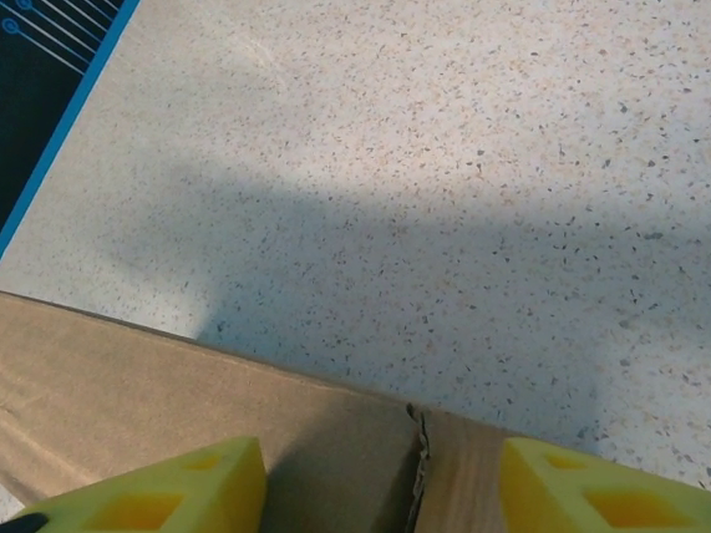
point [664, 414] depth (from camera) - 0.19 meters.
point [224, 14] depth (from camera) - 0.53 meters.
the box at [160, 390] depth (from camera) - 0.13 meters.
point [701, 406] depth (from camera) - 0.19 meters.
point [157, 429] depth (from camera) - 0.13 meters.
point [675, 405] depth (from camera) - 0.19 meters.
